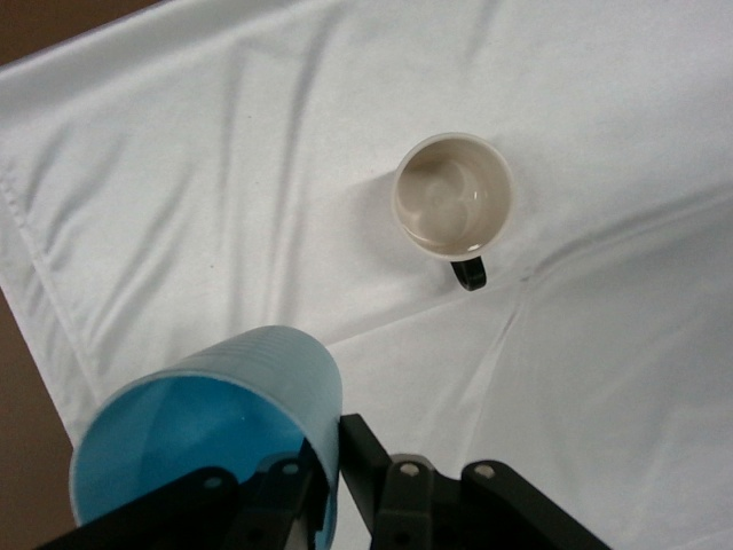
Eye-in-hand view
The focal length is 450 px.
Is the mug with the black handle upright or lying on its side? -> The mug is standing upright with its opening facing up.
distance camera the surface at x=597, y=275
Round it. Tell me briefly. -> I'd estimate 42 cm.
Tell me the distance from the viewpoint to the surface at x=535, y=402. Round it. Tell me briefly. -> It's 44 cm away.
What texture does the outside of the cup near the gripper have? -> Fine raised ridges or rings
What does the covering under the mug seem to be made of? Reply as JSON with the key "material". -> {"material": "fabric"}
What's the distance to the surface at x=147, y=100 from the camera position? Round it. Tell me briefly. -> Estimated at 40 cm.
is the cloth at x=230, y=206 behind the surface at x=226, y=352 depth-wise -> Yes
